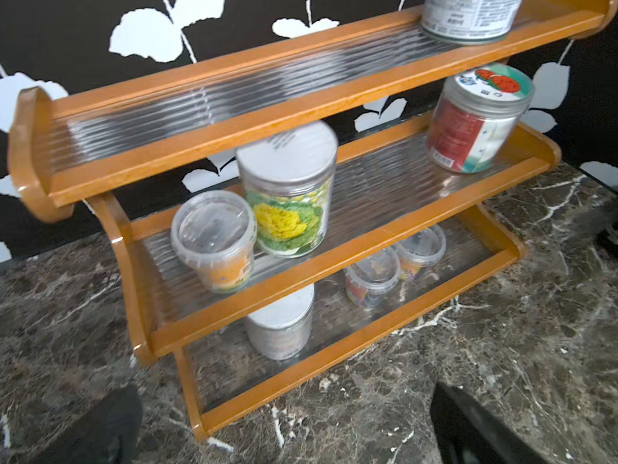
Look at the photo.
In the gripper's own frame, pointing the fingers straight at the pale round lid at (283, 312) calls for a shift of 3 mm to the left and 120 mm down.
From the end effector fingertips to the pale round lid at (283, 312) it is 212 mm.
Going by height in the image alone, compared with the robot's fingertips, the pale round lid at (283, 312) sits higher.
